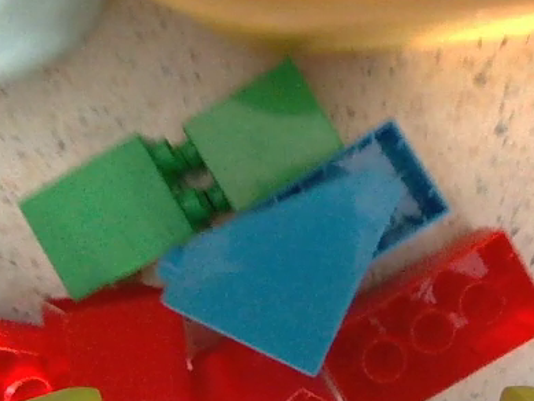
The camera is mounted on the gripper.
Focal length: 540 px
- On the horizontal interval spanning the centers of the blue lego at pixel (272, 278) and the red lego at pixel (468, 305), which end, left or right, is the blue lego at pixel (272, 278) at?
- Left.
- If the red lego at pixel (468, 305) stays put and the blue lego at pixel (272, 278) is nudged so they separate, which way is the blue lego at pixel (272, 278) nudged, left or right, as the camera sees it?
- Left.
